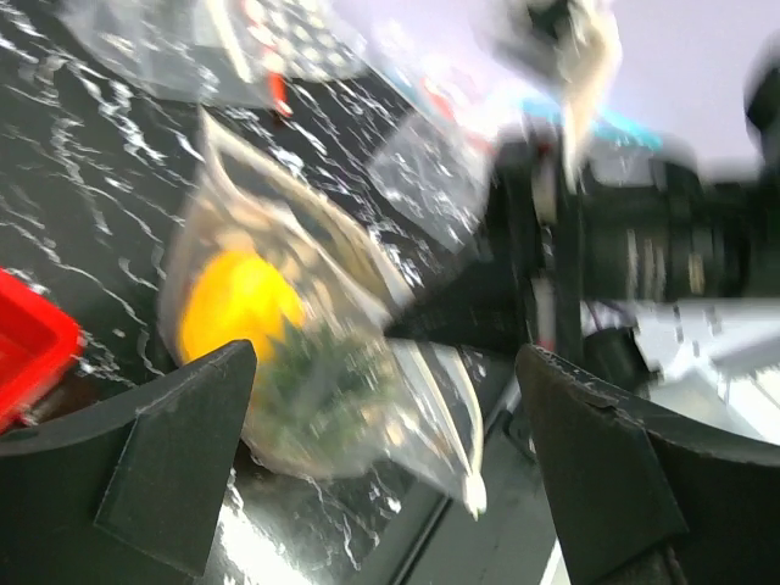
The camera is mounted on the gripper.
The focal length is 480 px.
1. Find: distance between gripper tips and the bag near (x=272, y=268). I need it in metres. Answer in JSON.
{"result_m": 0.151}
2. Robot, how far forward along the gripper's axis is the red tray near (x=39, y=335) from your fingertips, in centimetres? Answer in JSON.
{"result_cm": 11.0}
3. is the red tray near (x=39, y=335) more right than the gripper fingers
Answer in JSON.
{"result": false}
